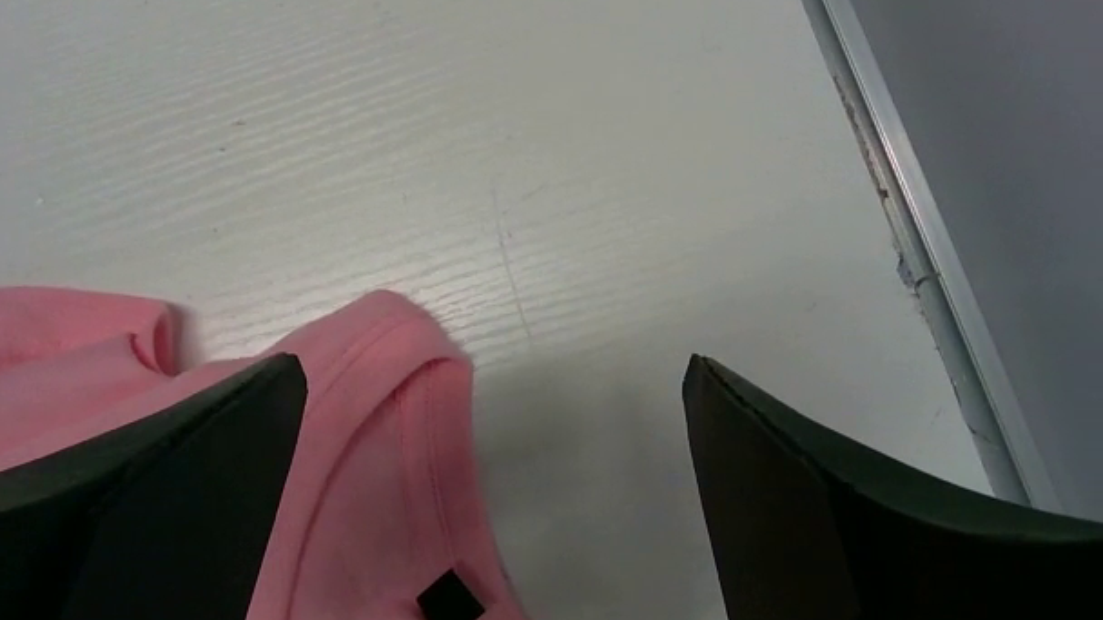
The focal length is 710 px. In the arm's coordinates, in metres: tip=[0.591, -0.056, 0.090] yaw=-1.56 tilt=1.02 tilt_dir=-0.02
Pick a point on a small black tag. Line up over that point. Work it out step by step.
Small black tag: at (447, 604)
Where the gripper would land: (493, 380)
Gap right in the picture ~ -0.013 m
Gap up in the picture ~ -0.067 m
Picture right, in the arm's axes = (cos(yaw), sin(yaw)) = (cos(-1.56), sin(-1.56)) = (0.011, -1.000)
Picture up, in the arm's axes = (-sin(yaw), cos(yaw)) = (1.000, 0.011)
Move = gap right * picture right + gap up * picture up = -0.013 * (0.011, -1.000) + (-0.067) * (1.000, 0.011) = (-0.067, 0.012) m
Goal = tip + move = (0.591, -0.056) + (-0.067, 0.012) = (0.524, -0.044) m
Distance to move = sqrt((-0.067)**2 + 0.012**2) = 0.068 m
Lined up to begin with (within 0.02 m)? 0.068 >= 0.02, so no
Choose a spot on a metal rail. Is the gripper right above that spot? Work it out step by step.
Metal rail: at (886, 176)
Where the gripper would land: (493, 380)
Gap right in the picture ~ 0.135 m
Gap up in the picture ~ 0.071 m
Picture right, in the arm's axes = (cos(yaw), sin(yaw)) = (cos(-1.56), sin(-1.56)) = (0.011, -1.000)
Picture up, in the arm's axes = (-sin(yaw), cos(yaw)) = (1.000, 0.011)
Move = gap right * picture right + gap up * picture up = 0.135 * (0.011, -1.000) + 0.071 * (1.000, 0.011) = (0.072, -0.134) m
Goal = tip + move = (0.591, -0.056) + (0.072, -0.134) = (0.663, -0.190) m
Distance to move = sqrt(0.072**2 + (-0.134)**2) = 0.152 m
Lined up (within 0.02 m)? 0.152 >= 0.02, so no
